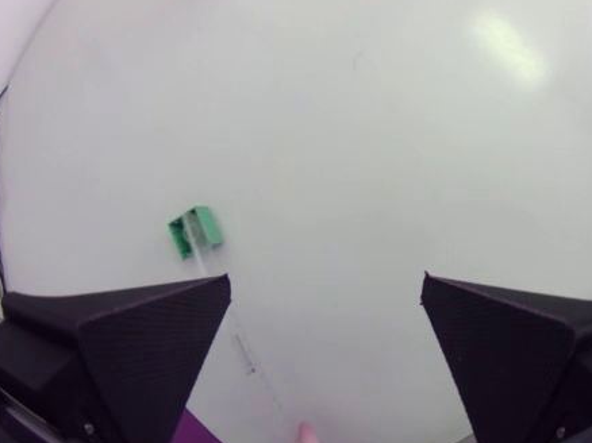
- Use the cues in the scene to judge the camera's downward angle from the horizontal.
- ~75 degrees.
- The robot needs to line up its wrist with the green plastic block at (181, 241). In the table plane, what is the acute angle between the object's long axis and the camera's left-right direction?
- ~70 degrees.
